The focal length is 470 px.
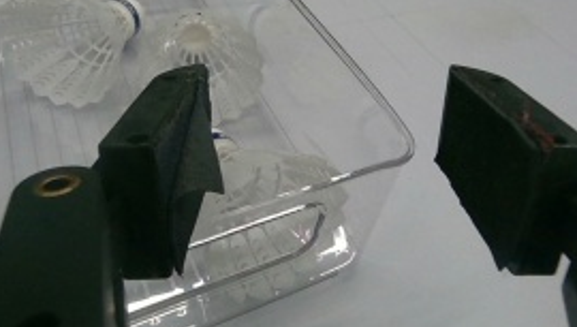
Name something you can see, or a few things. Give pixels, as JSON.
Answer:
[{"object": "clear bin", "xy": [364, 101]}]

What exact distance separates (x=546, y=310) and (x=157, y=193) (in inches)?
7.83

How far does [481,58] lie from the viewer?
338mm

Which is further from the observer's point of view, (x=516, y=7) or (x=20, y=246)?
(x=516, y=7)

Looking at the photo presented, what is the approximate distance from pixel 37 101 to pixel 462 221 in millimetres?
234

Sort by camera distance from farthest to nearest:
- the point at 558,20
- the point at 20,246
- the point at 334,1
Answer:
the point at 558,20, the point at 334,1, the point at 20,246

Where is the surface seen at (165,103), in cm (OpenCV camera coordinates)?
(-2.4, -1.2, 9.1)

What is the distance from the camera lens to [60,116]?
24.8cm

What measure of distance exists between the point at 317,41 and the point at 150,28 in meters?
0.153

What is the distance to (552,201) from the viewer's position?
0.080 meters

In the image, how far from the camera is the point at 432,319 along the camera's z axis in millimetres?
200

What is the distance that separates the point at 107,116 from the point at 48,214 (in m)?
0.195

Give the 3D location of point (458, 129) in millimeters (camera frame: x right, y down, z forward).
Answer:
(38, -8, 102)

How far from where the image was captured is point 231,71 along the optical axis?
262 mm

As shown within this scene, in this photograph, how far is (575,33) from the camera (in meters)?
0.385

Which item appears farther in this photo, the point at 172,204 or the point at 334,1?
the point at 334,1

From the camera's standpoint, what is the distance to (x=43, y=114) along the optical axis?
0.813 ft

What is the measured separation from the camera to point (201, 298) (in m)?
0.163
